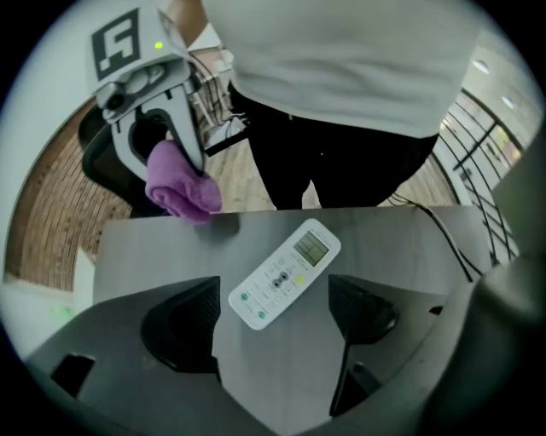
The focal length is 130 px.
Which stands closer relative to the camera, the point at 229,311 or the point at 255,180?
the point at 229,311

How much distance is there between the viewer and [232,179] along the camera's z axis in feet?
3.869

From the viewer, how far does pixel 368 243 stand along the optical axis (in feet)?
0.469

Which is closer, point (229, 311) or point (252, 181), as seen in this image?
point (229, 311)

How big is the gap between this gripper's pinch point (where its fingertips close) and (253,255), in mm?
62

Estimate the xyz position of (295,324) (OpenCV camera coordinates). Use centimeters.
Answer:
(2.2, 12.2, 11.9)

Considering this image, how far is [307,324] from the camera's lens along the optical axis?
118 millimetres

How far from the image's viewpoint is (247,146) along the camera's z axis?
1365 millimetres

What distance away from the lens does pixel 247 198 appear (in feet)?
3.506

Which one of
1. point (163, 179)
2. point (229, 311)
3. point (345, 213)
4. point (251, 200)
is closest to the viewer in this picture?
point (163, 179)

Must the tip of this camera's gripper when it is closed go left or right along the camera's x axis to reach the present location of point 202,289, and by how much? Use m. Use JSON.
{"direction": "left", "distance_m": 0.046}

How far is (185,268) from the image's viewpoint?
0.537ft

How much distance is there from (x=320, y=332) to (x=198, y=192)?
0.197 meters

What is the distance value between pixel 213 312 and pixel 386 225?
21.4cm

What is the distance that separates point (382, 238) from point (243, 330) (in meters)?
0.211

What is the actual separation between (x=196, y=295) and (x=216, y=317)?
32mm

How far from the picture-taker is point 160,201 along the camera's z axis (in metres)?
0.099

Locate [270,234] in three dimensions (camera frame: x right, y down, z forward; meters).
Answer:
(-0.008, 0.024, 0.168)

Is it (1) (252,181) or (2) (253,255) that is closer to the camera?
(2) (253,255)

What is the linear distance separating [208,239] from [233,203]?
947 mm

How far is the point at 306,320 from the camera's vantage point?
0.119 meters

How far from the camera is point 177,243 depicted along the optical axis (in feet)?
0.602

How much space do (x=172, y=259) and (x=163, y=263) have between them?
25 mm

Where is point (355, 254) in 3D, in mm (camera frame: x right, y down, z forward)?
(97, 47, 141)

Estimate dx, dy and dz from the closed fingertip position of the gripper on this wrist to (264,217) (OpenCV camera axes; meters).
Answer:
(-0.024, -0.051, 0.069)

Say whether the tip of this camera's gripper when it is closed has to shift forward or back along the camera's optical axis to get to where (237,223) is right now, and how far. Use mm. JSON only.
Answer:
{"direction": "forward", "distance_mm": 72}

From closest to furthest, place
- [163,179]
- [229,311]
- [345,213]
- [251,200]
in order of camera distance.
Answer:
[163,179]
[229,311]
[345,213]
[251,200]
